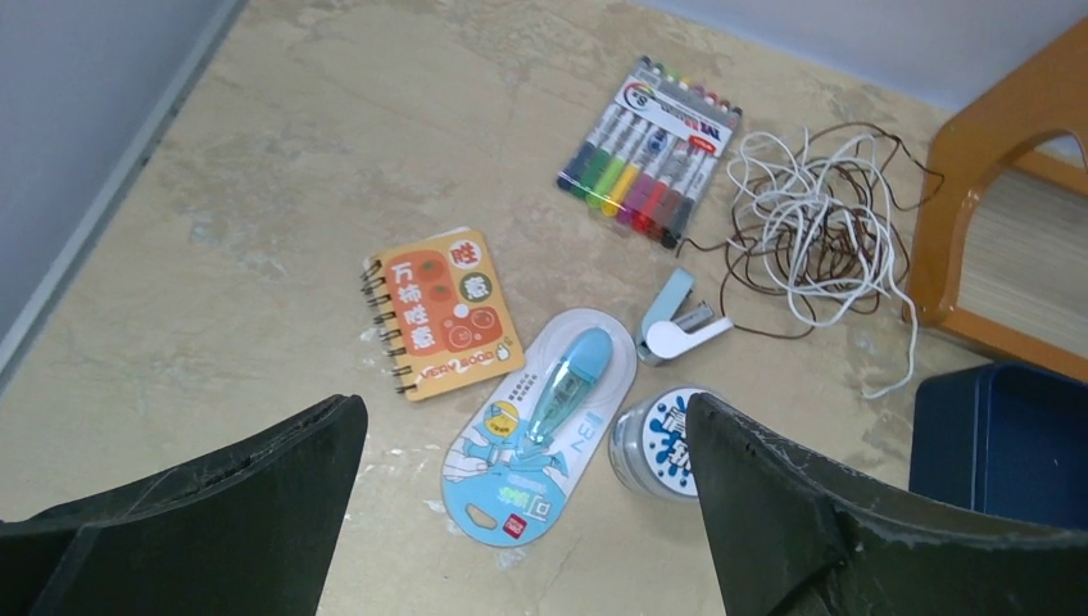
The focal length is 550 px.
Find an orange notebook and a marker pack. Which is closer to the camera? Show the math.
Orange notebook: at (433, 291), depth ≈ 37.0 cm
Marker pack: at (640, 167), depth ≈ 41.5 cm
Compare the depths: 37.0 < 41.5
Closer: orange notebook
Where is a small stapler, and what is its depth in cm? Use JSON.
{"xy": [666, 336], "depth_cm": 36.3}
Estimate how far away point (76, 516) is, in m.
0.066
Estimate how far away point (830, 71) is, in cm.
48.0
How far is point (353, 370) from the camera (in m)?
0.360
